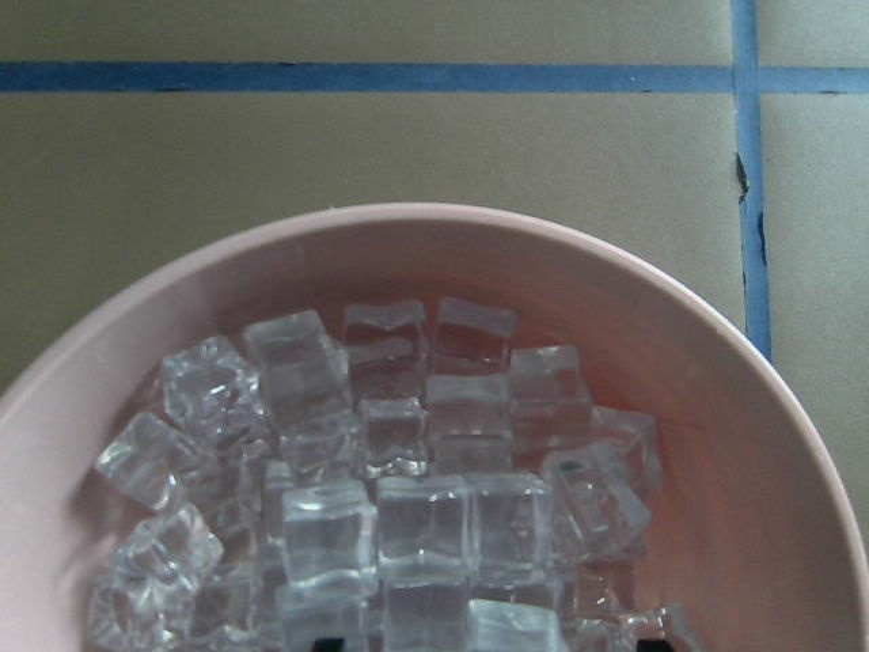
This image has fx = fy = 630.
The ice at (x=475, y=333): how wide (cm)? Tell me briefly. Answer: About 2.2 cm, judging by the image.
